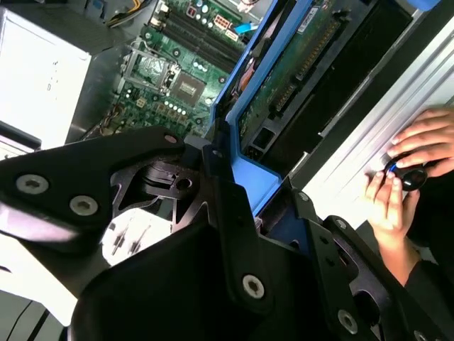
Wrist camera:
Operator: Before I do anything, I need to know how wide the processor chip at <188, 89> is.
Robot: 4.0 cm
